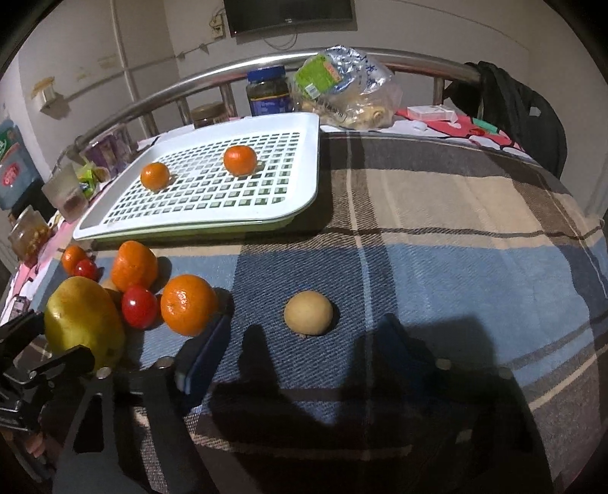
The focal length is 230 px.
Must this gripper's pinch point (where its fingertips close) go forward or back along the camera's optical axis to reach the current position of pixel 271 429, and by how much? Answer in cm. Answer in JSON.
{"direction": "back", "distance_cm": 3.2}

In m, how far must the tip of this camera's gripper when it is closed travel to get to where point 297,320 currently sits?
0.008

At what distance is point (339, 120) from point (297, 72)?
0.117 meters

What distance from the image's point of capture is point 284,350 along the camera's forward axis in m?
0.127

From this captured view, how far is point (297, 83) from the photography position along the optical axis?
319 mm

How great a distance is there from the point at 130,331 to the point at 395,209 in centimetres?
24.6

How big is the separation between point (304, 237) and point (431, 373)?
0.450 feet

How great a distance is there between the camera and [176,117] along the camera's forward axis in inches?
49.85

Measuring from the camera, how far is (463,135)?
12.90 inches

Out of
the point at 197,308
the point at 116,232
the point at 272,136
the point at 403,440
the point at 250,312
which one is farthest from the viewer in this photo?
the point at 272,136

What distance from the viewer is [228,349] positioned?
0.427 feet

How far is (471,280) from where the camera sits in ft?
0.450

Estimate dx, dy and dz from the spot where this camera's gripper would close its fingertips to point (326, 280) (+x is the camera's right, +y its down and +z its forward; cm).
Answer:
(1.5, -1.9, 2.7)

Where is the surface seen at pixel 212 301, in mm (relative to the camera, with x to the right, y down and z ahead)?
(-54, 29, 131)

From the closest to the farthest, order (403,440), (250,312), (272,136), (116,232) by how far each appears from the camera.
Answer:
1. (403,440)
2. (250,312)
3. (116,232)
4. (272,136)

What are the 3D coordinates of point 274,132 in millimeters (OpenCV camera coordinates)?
(-43, -189, 327)

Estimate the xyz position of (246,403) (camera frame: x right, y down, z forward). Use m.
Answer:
(-0.031, 0.083, 0.108)

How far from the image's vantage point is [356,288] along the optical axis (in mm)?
149

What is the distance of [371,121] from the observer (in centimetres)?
32.5

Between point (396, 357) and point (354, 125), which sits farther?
point (354, 125)

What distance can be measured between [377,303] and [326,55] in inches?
14.88

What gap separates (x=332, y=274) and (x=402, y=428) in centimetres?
10.9

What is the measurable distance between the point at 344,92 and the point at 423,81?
1.362 metres

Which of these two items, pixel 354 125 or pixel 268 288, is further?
pixel 354 125

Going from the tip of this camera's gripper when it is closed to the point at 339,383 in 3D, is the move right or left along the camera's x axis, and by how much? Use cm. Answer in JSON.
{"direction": "right", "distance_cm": 1.9}

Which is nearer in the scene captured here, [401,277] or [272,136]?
[401,277]

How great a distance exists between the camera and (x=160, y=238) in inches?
7.88
